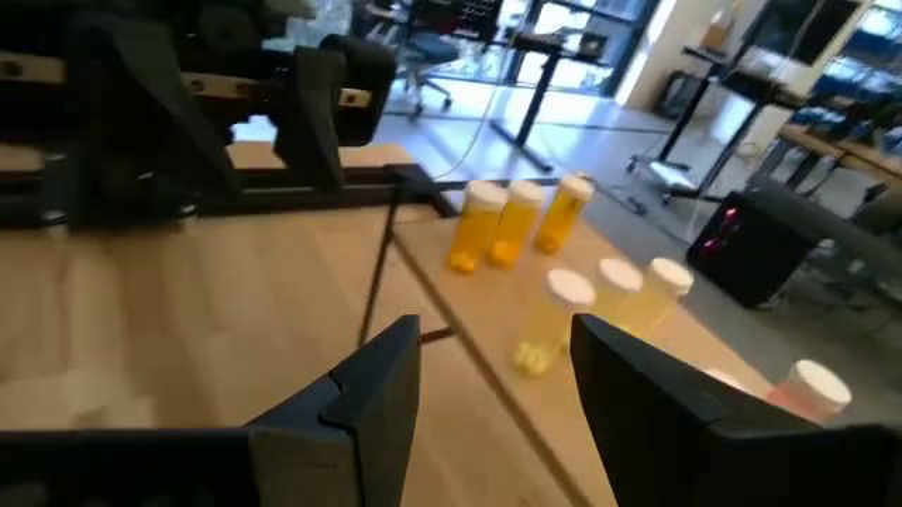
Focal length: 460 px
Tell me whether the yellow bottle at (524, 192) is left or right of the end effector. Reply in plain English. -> With respect to the fingers, the yellow bottle at (524, 192) is located on the right.
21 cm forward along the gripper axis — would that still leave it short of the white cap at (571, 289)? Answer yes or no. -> No.
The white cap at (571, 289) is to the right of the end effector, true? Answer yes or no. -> Yes.
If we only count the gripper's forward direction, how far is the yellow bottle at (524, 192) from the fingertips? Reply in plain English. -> Along the gripper's pointing direction, the yellow bottle at (524, 192) lies ahead of the fingertips by 20.4 cm.
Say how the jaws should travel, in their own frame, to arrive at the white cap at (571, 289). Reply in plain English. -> The hand-frame displacement from the fingertips to the white cap at (571, 289) is 4.5 cm to the right, 4.1 cm down and 11.3 cm forward.
